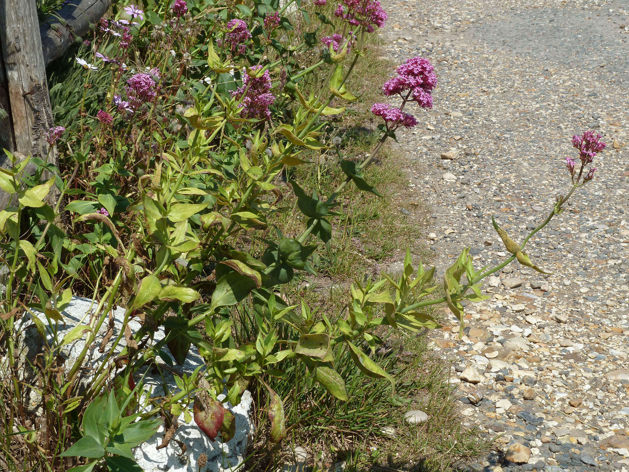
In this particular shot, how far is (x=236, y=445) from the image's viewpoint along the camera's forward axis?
6.50ft

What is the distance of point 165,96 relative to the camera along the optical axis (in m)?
3.02

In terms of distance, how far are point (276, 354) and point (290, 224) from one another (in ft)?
5.78

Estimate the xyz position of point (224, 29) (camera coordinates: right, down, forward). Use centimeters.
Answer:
(-48, -110, 279)

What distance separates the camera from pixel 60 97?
9.84 feet

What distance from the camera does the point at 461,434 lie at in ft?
8.10

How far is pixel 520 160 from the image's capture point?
5016mm

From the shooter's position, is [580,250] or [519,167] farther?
[519,167]

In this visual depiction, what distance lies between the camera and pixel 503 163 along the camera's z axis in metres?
4.97

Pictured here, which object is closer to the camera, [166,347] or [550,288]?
[166,347]

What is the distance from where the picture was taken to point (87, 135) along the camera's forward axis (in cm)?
273

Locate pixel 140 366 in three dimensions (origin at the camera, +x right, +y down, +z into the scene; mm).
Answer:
(-618, 464, 1858)

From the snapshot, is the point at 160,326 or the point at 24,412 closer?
the point at 24,412

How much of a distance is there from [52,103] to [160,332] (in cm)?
151

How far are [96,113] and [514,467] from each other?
297cm

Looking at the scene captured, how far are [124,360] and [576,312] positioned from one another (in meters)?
2.88

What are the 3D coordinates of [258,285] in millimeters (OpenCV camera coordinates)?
(-172, 151, 1596)

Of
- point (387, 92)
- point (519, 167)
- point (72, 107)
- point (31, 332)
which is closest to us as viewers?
point (31, 332)

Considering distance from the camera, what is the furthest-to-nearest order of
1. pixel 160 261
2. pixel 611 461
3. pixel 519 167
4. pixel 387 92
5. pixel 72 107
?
pixel 519 167 → pixel 387 92 → pixel 72 107 → pixel 611 461 → pixel 160 261

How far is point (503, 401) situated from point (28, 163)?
8.75ft

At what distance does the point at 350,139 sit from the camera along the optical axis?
468 centimetres

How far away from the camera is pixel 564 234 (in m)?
4.16

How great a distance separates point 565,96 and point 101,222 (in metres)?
5.54
